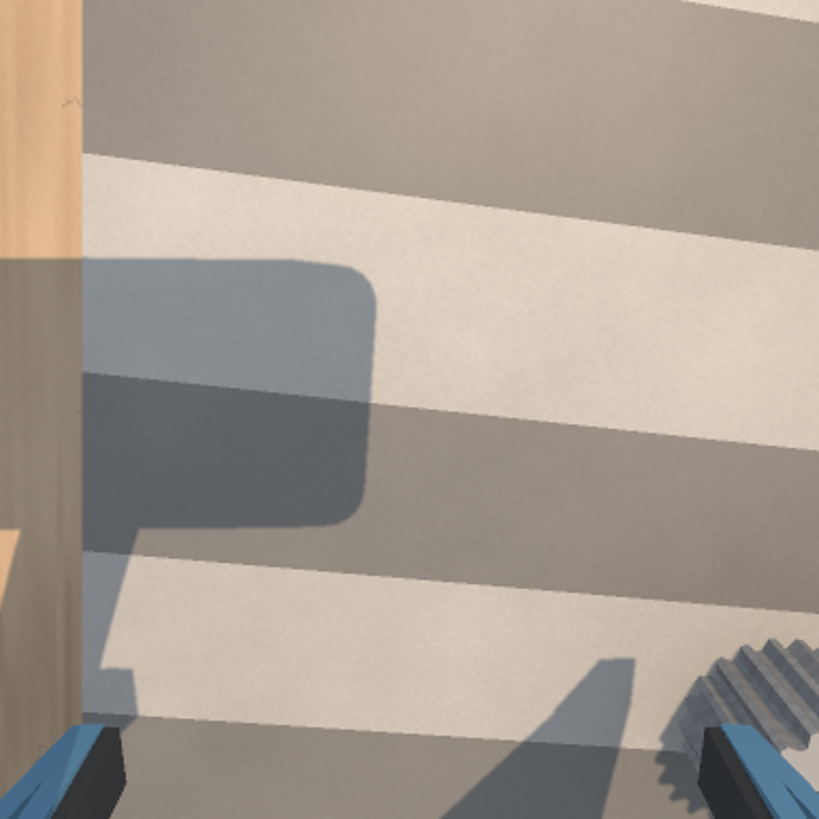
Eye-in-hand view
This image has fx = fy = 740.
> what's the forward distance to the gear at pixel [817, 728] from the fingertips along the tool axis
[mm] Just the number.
9
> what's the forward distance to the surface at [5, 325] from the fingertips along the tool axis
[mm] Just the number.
21
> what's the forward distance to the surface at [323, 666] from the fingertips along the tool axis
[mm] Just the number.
24
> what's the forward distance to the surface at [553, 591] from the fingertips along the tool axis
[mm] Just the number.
26
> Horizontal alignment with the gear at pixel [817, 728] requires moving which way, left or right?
right
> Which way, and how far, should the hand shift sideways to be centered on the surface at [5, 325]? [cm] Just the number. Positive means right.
-5.7
